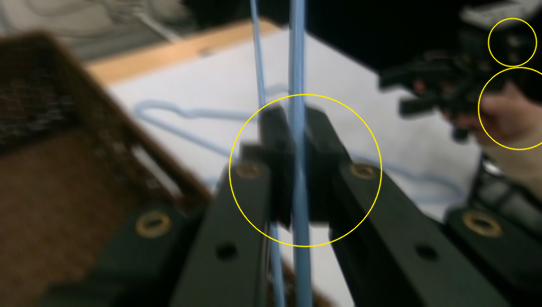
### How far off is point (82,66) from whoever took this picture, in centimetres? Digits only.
26.1

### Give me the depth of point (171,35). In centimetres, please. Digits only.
172.6

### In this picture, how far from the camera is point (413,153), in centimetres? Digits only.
45.1

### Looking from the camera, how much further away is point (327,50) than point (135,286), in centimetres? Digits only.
59.5

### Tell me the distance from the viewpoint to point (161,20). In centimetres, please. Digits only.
183.8

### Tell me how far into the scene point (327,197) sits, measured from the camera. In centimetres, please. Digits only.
9.0

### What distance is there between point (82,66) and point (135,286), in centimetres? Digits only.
28.4

